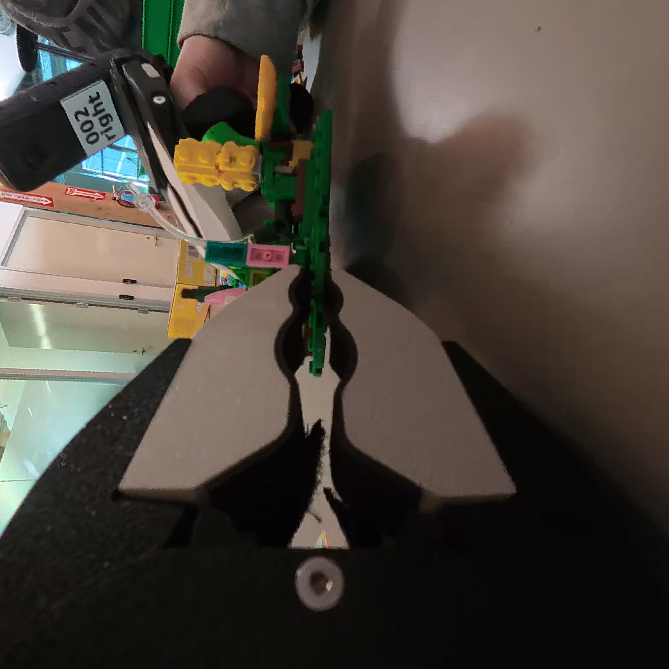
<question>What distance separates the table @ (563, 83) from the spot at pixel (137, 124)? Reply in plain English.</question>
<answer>That's roughly 0.21 meters.</answer>
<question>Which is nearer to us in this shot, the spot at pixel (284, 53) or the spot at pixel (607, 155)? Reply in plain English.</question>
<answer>The spot at pixel (607, 155) is nearer.</answer>
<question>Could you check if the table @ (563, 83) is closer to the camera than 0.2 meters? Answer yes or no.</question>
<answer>Yes</answer>
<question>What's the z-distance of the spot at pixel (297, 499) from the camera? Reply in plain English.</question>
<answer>About 0.19 meters.</answer>
